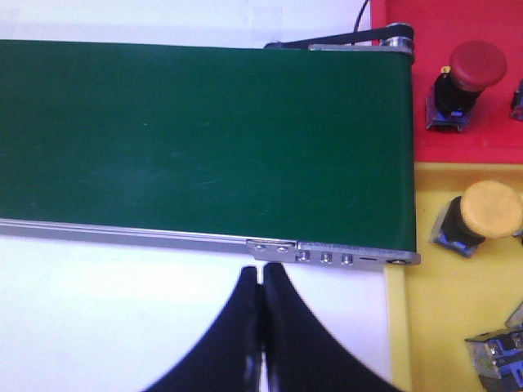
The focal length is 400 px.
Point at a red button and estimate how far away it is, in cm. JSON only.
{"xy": [478, 64], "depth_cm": 28.6}
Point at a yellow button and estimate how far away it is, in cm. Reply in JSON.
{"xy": [491, 206], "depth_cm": 25.6}
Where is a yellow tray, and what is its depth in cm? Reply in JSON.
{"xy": [460, 297], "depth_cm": 31.1}
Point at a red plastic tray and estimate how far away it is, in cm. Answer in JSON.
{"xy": [444, 24], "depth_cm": 38.9}
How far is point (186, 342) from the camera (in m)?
0.316
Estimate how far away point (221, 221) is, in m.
0.273
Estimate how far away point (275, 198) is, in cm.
27.5
